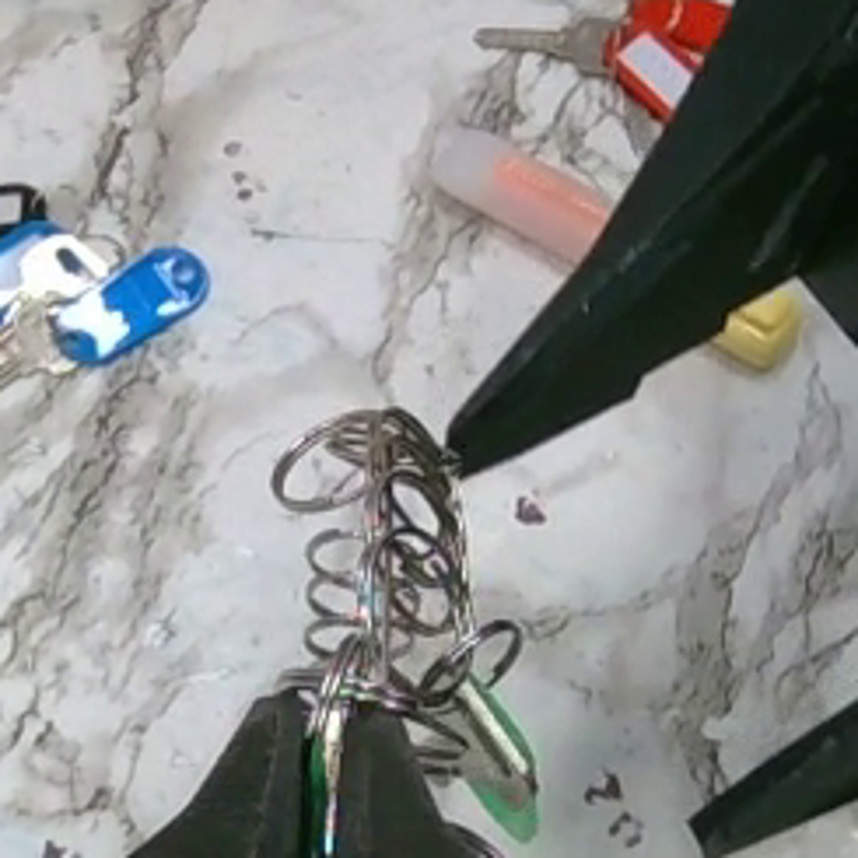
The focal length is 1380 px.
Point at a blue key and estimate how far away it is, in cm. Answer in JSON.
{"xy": [159, 288], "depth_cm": 40.1}
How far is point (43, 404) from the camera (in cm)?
39.1
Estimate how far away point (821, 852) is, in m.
0.337
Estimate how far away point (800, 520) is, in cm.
37.5
